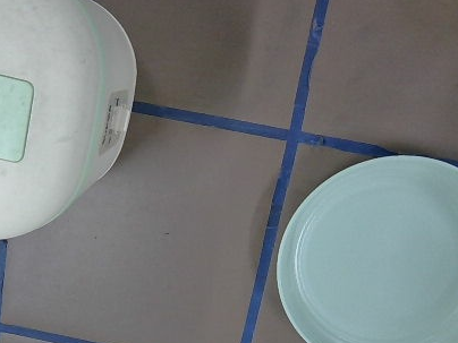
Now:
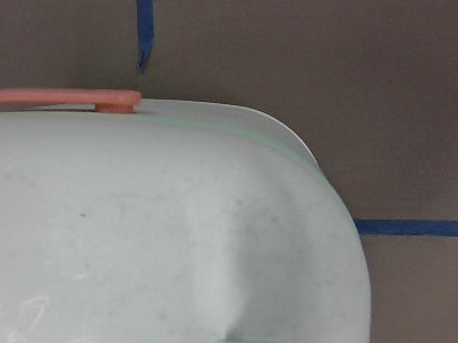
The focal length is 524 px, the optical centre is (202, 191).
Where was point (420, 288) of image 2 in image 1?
[202, 165]
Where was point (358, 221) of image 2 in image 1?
[165, 106]
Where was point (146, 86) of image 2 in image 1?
out of view
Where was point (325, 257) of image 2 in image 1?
[61, 36]
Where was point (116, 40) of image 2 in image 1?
out of view
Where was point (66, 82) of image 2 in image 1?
out of view
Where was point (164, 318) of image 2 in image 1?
out of view
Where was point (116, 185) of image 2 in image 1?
out of view
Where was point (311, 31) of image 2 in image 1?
out of view
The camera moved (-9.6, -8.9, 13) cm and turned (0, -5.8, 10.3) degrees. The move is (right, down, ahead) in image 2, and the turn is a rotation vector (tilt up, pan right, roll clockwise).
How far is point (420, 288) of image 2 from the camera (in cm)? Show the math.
In image 1: (202, 165)
Lens distortion: small
Without the rotation = (202, 165) rotated by (0, 5.8, -10.3) degrees = (250, 161)
Shift in x = 250 − 420 = -170 px
Pixels from centre = 250 − 202 = 48 px
Depth = (focal length × move right − pixels from centre × move ahead) ÷ shift = (524 × (-9.6) − 48 × 13) ÷ (-170) = (-5030.4 − 624) ÷ (-170) = -5654.4 ÷ (-170) = 33.3 cm
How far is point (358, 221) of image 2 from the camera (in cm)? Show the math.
In image 1: (165, 106)
Lens distortion: small
Without the rotation = (165, 106) rotated by (0, 5.8, -10.3) degrees = (203, 110)
Shift in x = 203 − 358 = -155 px
Pixels from centre = 203 − 202 = 1 px
Depth = (focal length × move right − pixels from centre × move ahead) ÷ shift = (524 × (-9.6) − 1 × 13) ÷ (-155) = (-5030.4 − 13) ÷ (-155) = -5043.4 ÷ (-155) = 32.5 cm
